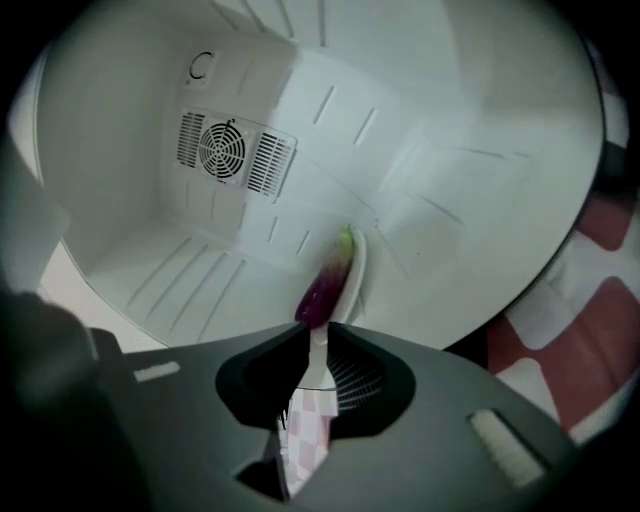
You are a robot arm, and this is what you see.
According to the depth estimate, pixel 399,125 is sixteen centimetres from the camera.
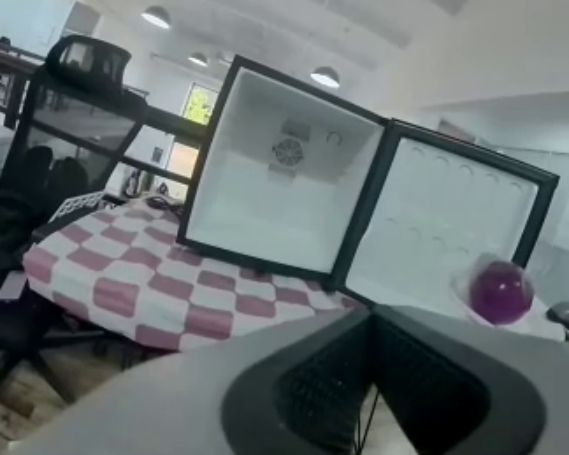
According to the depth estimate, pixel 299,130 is eighty centimetres from the camera.
